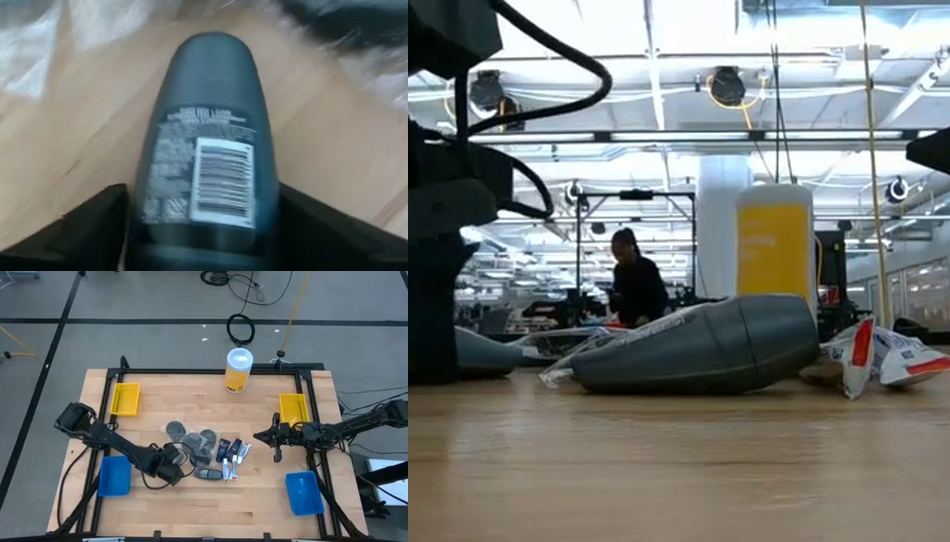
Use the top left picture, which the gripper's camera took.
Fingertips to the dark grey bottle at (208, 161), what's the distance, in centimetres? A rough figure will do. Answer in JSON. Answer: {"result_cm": 3}
